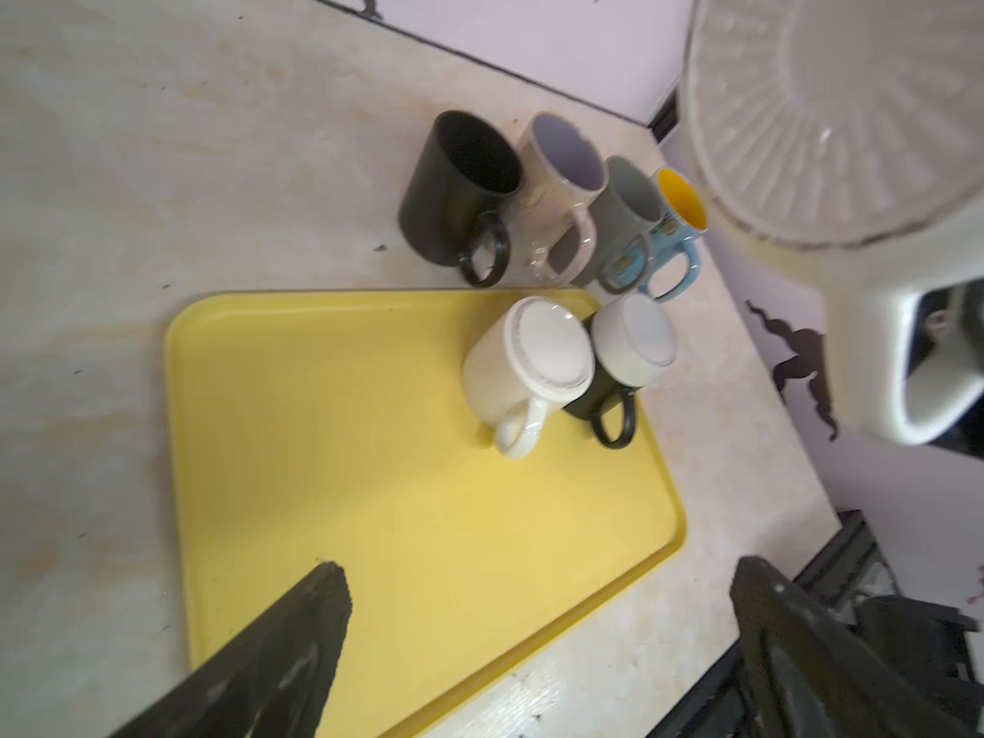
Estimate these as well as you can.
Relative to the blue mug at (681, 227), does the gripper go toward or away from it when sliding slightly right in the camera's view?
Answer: Toward
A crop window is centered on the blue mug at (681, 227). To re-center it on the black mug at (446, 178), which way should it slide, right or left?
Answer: Left
